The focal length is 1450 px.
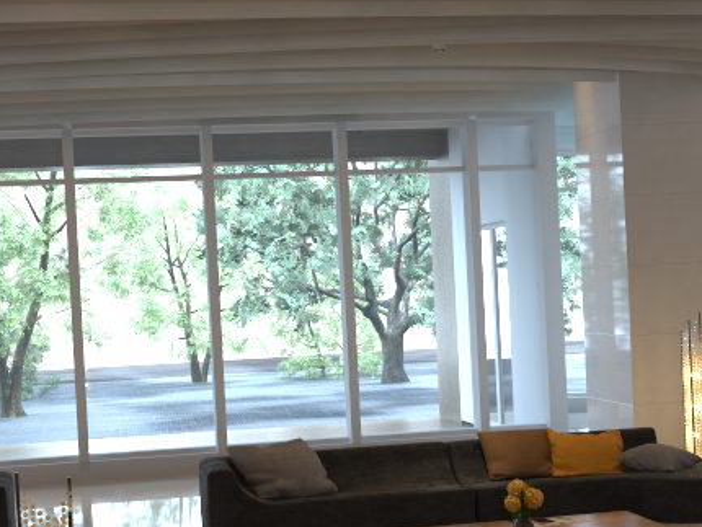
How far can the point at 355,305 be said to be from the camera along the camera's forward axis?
49.6ft

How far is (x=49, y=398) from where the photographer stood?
14550 mm

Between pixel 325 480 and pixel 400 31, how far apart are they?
3.25m

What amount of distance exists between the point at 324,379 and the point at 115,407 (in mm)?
2153

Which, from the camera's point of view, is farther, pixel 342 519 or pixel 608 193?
pixel 608 193

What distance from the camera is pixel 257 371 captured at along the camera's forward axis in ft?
48.9

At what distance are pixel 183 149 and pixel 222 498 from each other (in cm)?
579

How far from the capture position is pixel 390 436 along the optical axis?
1507 centimetres

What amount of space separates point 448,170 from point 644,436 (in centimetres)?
488

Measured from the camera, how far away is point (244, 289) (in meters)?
14.9

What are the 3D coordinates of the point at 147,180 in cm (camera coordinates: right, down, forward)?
(-205, -83, 1471)

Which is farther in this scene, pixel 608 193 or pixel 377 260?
pixel 377 260

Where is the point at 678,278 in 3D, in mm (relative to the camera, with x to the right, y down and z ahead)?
(2938, 134, 12928)

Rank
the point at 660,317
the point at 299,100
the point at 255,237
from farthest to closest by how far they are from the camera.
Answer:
the point at 255,237
the point at 299,100
the point at 660,317

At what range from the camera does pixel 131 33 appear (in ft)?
33.4

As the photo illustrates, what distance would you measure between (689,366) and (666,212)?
174 centimetres

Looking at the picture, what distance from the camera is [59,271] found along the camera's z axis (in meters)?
14.6

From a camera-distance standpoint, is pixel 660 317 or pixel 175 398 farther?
pixel 175 398

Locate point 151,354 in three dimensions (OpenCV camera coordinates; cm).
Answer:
(-203, 93, 1474)

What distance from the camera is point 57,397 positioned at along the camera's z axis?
47.8ft

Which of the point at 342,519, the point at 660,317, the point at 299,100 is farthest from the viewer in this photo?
the point at 299,100

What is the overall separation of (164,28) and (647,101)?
15.8 feet

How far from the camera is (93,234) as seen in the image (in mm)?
14677
